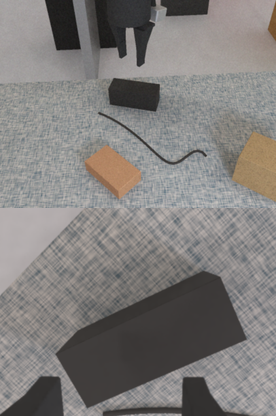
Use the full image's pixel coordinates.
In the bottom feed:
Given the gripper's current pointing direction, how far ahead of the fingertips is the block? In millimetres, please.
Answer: Estimated 61 mm.
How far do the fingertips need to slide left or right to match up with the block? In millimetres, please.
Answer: Just about 10 mm to the right.
